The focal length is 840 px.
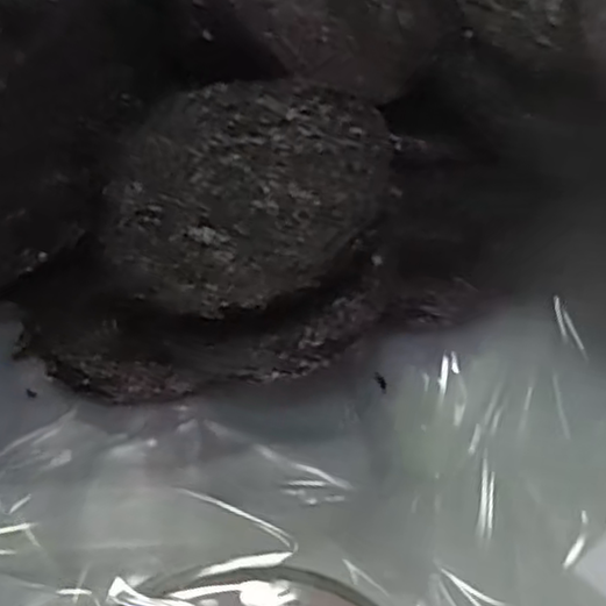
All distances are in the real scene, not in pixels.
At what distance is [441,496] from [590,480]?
107 mm

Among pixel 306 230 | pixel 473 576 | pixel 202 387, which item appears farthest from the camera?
pixel 202 387

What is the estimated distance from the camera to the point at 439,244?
25.52 inches

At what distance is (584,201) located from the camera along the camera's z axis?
2.287 feet

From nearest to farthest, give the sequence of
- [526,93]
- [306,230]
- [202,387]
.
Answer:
[306,230]
[202,387]
[526,93]

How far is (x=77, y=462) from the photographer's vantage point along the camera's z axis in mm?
600

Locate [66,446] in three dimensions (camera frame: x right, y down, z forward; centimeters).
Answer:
(-17.4, 10.6, 61.4)

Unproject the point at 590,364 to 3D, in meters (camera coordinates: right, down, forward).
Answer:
(0.217, 0.047, 0.631)

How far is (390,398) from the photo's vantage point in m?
0.615

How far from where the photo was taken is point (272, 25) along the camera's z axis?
70.1cm

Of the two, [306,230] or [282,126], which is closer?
[306,230]

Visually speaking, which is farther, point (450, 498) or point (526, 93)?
point (526, 93)

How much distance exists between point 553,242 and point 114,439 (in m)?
0.381

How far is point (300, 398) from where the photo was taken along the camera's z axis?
2.022ft

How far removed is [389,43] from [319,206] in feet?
0.731

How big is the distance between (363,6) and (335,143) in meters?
0.183

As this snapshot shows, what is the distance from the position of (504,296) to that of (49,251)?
0.367 m

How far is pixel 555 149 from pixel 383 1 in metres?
0.188

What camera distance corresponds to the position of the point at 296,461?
1.882ft

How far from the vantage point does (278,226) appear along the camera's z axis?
574 millimetres

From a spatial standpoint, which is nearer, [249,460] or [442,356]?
[249,460]

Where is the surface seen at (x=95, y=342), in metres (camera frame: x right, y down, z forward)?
(-0.154, 0.031, 0.630)

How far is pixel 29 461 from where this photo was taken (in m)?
0.604
